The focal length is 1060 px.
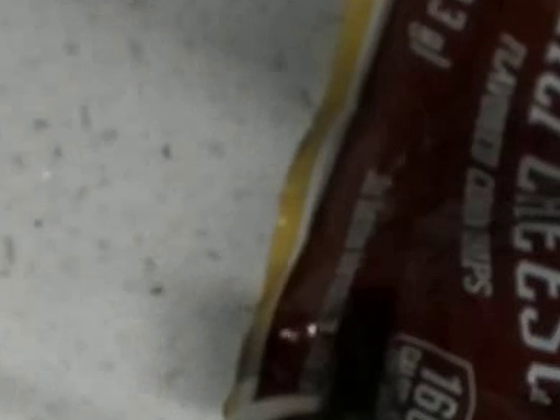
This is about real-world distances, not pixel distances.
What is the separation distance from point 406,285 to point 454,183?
0.051 feet

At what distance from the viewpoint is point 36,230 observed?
0.180 m

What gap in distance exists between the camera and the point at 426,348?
144 millimetres

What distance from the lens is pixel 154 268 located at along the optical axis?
180mm

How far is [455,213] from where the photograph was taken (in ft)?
0.461

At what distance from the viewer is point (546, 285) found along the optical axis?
0.141 m

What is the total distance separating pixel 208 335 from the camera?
0.184 metres

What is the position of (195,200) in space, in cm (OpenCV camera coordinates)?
(-1.3, -0.1, 17.3)

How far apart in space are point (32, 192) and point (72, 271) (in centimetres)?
1.5

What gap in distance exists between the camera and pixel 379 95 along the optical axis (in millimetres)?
136

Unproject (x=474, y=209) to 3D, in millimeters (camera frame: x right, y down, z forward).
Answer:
(26, 0, 140)

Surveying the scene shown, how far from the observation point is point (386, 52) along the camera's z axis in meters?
0.134

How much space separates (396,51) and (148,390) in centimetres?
8.6

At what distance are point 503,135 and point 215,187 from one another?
53mm

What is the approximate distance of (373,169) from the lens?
0.457ft

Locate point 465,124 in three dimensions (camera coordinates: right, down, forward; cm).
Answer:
(2.4, -1.1, 13.6)
